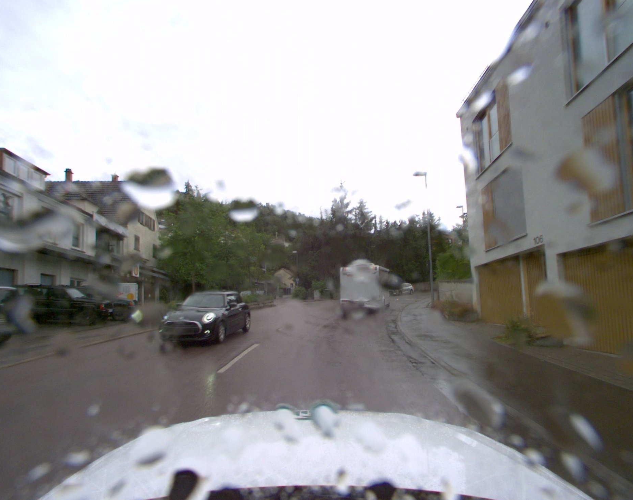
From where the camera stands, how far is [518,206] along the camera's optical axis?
1062 centimetres

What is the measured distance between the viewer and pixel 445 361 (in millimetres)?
6664

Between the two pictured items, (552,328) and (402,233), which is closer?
(552,328)

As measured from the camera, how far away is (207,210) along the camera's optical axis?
16.8m

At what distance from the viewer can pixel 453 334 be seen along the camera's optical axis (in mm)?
10032

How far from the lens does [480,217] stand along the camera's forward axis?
1321cm

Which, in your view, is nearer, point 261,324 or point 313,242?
point 261,324

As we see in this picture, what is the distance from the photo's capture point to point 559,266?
27.4 feet

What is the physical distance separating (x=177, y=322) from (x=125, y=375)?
2768 mm

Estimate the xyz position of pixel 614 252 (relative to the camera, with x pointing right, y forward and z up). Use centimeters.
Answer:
(610, 707, -9)

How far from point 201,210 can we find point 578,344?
1493 centimetres

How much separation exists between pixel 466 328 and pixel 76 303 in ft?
51.6

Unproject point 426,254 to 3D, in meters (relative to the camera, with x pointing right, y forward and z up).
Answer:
(16.81, 51.80, -0.81)

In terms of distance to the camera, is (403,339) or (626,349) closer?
(626,349)

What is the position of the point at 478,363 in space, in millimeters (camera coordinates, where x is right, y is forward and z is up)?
(3175, 6415, -2207)

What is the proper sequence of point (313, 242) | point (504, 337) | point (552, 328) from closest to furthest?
point (552, 328) → point (504, 337) → point (313, 242)

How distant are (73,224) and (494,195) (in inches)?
913

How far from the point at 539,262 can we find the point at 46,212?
23.2m

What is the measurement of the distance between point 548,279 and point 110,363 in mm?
11347

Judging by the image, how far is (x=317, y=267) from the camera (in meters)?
38.0

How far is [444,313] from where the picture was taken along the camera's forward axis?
14.6 metres

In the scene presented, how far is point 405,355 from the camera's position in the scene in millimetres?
7436

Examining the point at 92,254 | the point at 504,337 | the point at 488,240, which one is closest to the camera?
the point at 504,337
